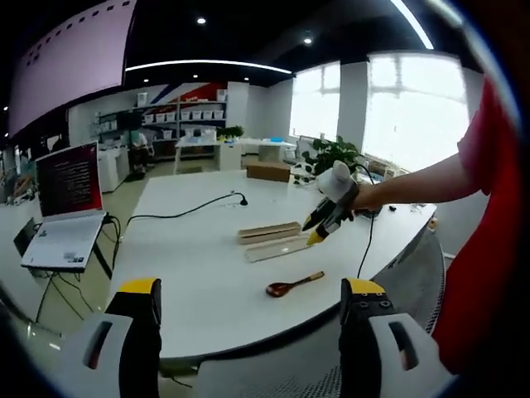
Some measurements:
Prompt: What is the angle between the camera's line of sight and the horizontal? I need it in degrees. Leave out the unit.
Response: 24

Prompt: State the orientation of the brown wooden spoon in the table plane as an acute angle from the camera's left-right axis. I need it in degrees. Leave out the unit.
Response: 19

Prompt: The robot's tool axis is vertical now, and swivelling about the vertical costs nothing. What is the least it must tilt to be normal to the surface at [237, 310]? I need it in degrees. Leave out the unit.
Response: 0

